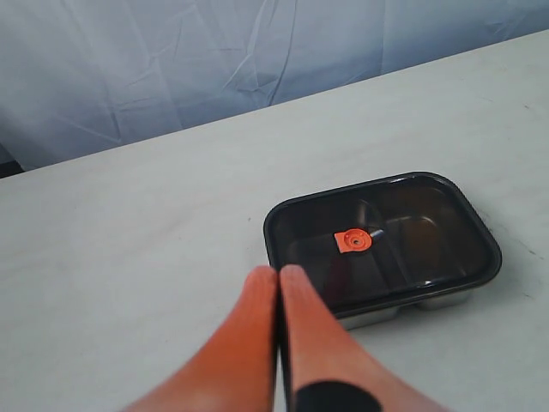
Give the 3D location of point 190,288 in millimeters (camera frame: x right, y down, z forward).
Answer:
(-98, 121, 503)

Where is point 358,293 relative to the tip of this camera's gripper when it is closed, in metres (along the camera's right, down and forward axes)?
(0.081, 0.071, 0.286)

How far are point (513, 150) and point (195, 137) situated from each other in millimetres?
476

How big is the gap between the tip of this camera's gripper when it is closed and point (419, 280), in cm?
33.1

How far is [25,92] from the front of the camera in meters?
0.674

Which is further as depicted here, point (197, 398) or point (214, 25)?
point (214, 25)

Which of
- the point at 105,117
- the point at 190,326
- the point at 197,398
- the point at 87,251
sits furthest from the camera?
the point at 105,117

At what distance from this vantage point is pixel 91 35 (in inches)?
25.03

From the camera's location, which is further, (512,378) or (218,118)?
(218,118)

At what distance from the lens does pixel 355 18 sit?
0.734 m

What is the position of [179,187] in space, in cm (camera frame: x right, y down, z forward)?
(-13.7, 0.1, 62.2)

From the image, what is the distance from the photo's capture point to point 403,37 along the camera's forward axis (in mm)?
793

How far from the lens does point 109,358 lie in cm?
45.7

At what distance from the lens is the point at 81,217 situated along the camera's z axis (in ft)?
1.980

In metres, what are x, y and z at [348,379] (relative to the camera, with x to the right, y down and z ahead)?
(0.012, 0.030, 0.066)

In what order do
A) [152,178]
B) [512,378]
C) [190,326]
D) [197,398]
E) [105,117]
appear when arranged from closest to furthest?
[197,398], [512,378], [190,326], [152,178], [105,117]

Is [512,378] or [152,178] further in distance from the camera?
[152,178]

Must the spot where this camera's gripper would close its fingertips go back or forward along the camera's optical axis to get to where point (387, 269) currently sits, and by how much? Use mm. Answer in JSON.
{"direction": "forward", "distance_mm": 304}

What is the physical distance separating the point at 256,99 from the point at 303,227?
355mm

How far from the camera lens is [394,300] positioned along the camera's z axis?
389mm

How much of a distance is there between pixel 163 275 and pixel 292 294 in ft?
1.483

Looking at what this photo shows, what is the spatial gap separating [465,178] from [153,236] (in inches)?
16.71

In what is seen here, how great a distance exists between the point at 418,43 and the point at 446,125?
0.241 meters

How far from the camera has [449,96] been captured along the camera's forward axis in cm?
70.0

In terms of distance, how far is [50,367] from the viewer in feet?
1.503

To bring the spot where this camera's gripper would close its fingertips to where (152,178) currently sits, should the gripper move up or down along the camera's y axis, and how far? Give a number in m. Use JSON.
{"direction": "up", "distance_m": 0.045}
